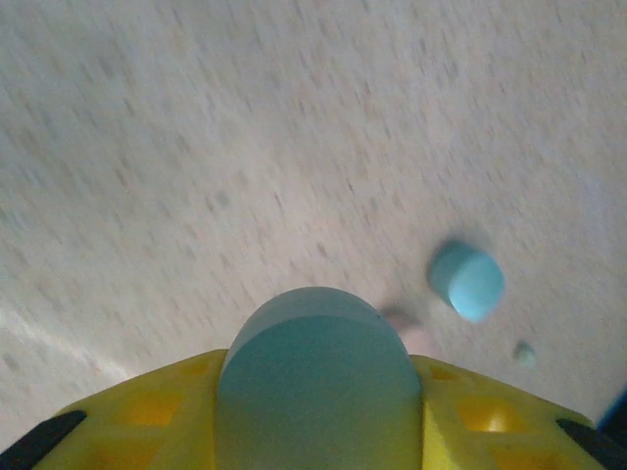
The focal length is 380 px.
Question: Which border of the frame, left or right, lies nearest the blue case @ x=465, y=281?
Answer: Right.

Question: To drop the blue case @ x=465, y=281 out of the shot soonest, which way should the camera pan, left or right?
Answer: Left.

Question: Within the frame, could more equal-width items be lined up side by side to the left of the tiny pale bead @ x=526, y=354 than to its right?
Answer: Yes.

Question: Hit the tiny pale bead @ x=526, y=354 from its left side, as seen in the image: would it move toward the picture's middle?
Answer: No.

